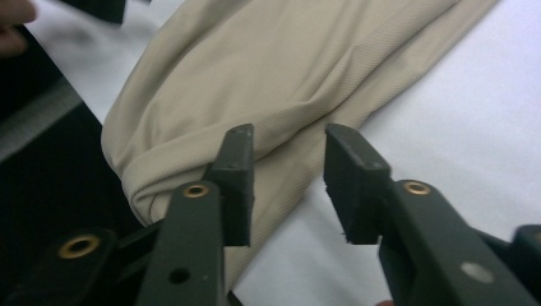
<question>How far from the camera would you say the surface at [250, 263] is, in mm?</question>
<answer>approx. 122 mm</answer>
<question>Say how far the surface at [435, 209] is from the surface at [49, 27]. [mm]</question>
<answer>approx. 326 mm</answer>
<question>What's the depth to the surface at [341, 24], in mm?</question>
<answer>approx. 181 mm</answer>
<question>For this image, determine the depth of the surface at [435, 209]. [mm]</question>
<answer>approx. 63 mm</answer>
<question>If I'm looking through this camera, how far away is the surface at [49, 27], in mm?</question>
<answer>approx. 248 mm</answer>
